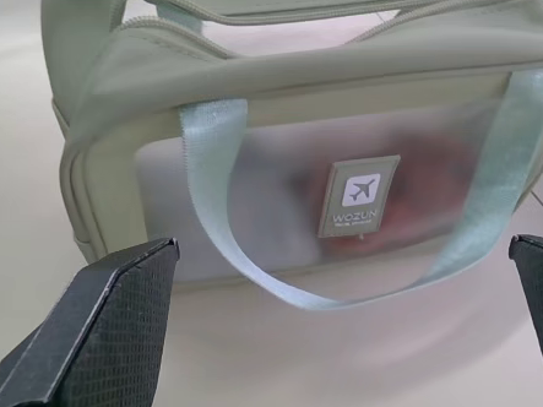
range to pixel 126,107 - 0.16 m
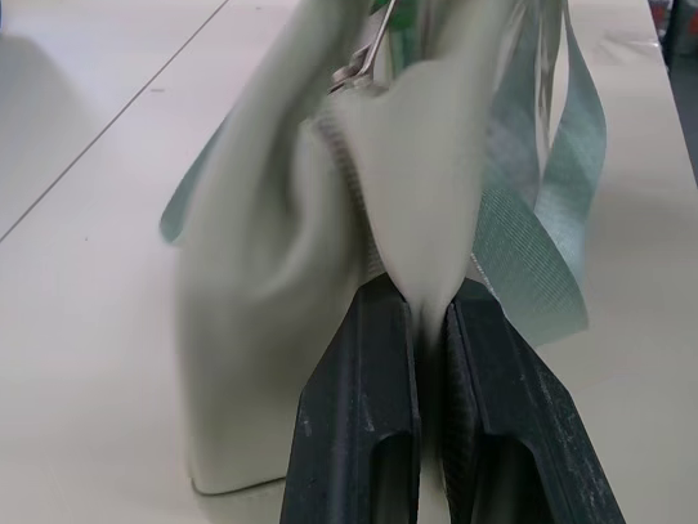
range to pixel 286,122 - 0.10 m
